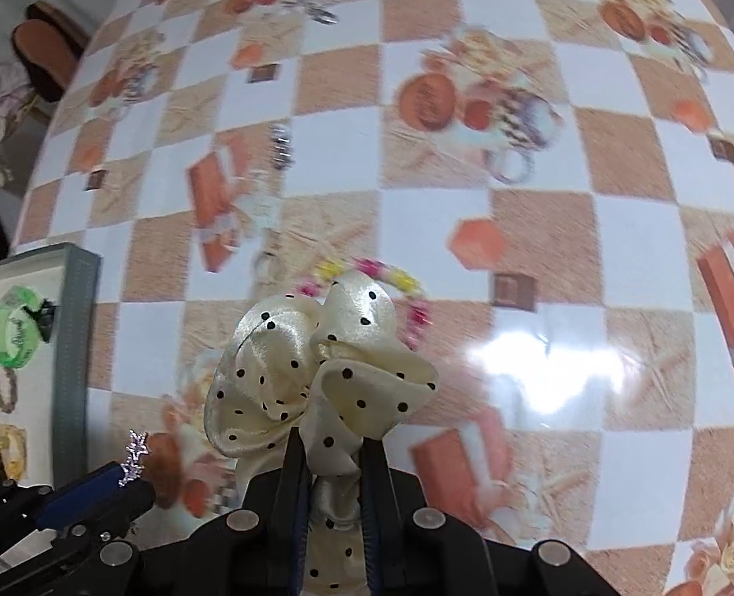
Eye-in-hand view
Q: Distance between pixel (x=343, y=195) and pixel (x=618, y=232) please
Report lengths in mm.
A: That's roughly 165 mm.
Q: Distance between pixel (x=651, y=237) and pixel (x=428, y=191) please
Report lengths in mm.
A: That's roughly 138 mm.
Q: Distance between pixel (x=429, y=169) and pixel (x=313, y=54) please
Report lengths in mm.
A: That's roughly 145 mm.
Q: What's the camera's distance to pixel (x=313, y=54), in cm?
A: Maybe 28.2 cm.
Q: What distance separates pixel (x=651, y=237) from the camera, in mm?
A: The depth is 200 mm.
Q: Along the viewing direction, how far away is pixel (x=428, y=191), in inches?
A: Roughly 9.2 in from the viewpoint.
